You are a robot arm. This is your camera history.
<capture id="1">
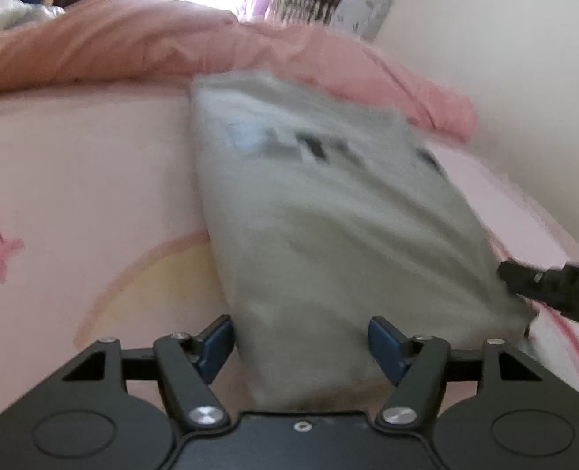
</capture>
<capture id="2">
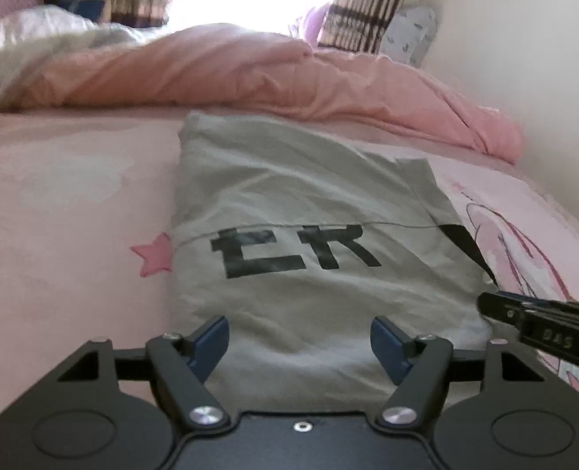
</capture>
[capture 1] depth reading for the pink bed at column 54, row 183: 212 millimetres.
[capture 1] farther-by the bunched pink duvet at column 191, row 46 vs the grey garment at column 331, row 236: 355 millimetres.
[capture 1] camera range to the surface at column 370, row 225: 195 millimetres.
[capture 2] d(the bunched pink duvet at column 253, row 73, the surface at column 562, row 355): 675 millimetres.
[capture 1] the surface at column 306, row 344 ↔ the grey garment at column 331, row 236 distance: 66 millimetres.
